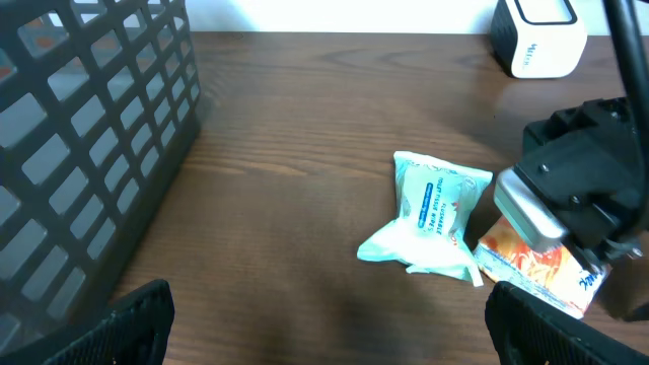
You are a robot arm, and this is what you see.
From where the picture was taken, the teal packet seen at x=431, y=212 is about 9.2 inches away.
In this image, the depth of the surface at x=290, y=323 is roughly 8.4 inches.
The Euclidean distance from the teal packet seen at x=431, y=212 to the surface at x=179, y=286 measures 7.3 inches.
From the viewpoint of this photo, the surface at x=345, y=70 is 17.8 inches away.
